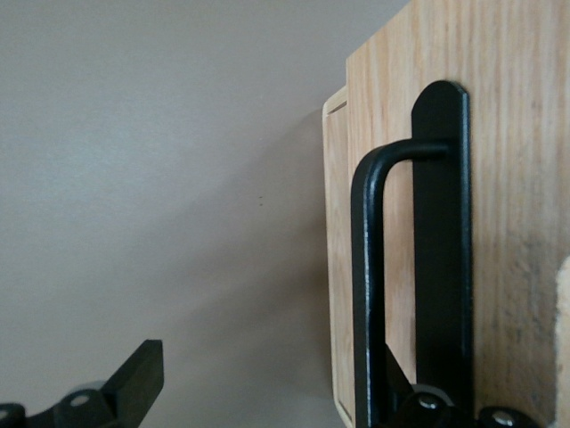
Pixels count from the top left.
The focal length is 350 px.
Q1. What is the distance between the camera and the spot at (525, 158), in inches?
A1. It's roughly 3.9 in from the lens.

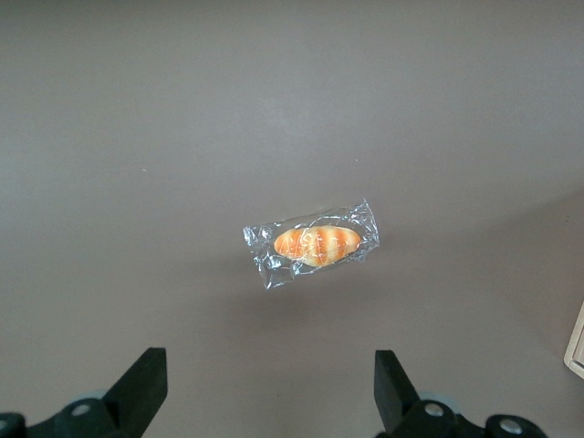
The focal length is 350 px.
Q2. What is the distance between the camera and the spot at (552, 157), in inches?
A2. It's roughly 21.6 in from the lens.

